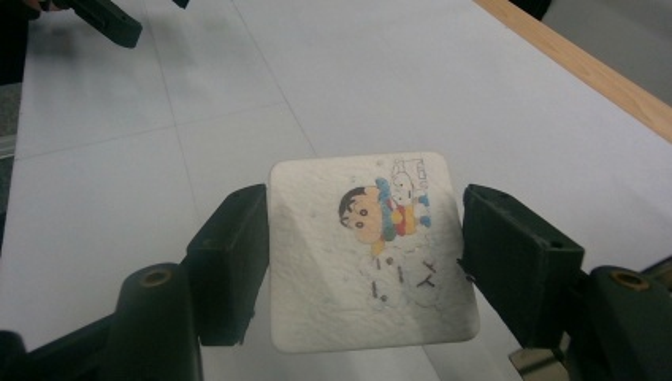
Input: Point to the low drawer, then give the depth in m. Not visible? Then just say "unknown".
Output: unknown
